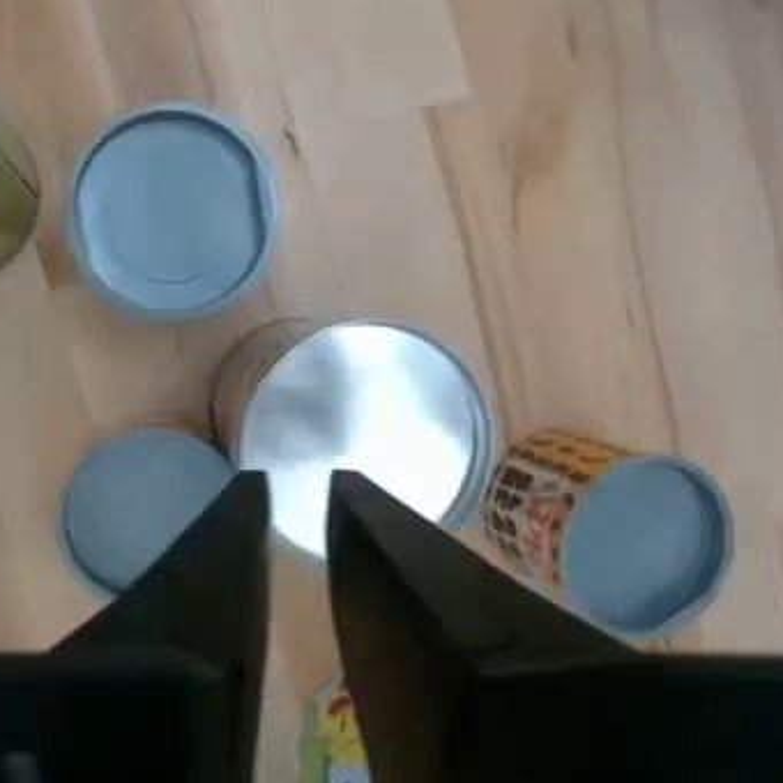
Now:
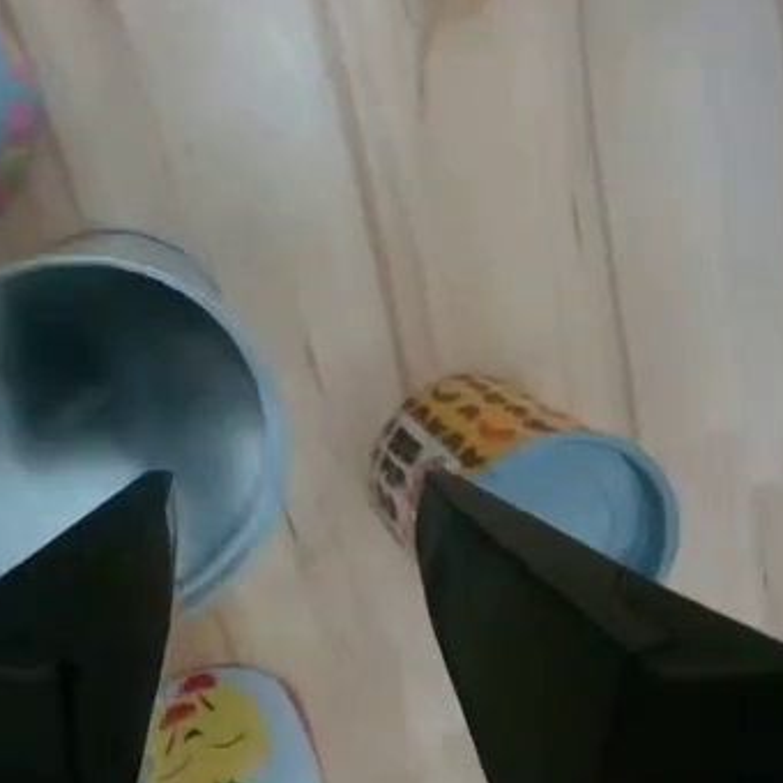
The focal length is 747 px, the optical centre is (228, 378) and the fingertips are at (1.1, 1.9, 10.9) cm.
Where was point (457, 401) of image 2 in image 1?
[553, 444]
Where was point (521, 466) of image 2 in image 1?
[618, 480]
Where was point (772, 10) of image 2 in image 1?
[754, 167]
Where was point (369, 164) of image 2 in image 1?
[479, 271]
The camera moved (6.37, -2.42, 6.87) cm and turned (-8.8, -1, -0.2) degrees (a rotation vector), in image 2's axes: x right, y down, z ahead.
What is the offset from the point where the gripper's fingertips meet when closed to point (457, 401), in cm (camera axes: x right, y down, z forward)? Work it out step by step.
Same point in image 1: (553, 444)
Lens distortion: small
With the camera's turn undone = (553, 444) rotated by (8.8, 1, 0.2) degrees = (568, 330)
Shift in x = 568 - 457 = 111 px
Pixels from centre = 568 - 228 = 340 px
Depth = (focal length · move right - pixels from centre · move ahead) / shift = (747 · 6.37 - 340 · 6.87) / 111 = (4758.39 - 2335.8) / 111 = 2422.59 / 111 = 21.8 cm
Right of the camera = (x - centre x) · depth / focal length = (457 - 228) · 21.8 / 747 = 6.7 cm
Down from the camera = (y - centre y) · depth / focal length = (401 - 378) · 21.8 / 747 = 0.7 cm
Offset = (right, down, depth) - fingertips = (6.7, 0.7, 21.8) - (1.1, 1.9, 10.9) = (5.6, -1.2, 10.9) cm
Would closing now pinch that exact spot? no
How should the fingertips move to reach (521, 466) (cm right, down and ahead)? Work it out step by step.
Same point in image 1: (618, 480)
Lens distortion: small
With the camera's turn undone = (618, 480) rotated by (8.8, 1, 0.2) degrees = (631, 366)
Shift in x = 631 - 521 = 110 px
Pixels from centre = 631 - 228 = 403 px
Depth = (focal length · move right - pixels from centre · move ahead) / shift = (747 · 6.37 - 403 · 6.87) / 110 = (4758.39 - 2768.61) / 110 = 1989.78 / 110 = 18.1 cm
Right of the camera = (x - centre x) · depth / focal length = (521 - 228) · 18.1 / 747 = 7.1 cm
Down from the camera = (y - centre y) · depth / focal length = (466 - 378) · 18.1 / 747 = 2.1 cm
Offset = (right, down, depth) - fingertips = (7.1, 2.1, 18.1) - (1.1, 1.9, 10.9) = (6.0, 0.2, 7.2) cm
Would closing now pinch that exact spot? no
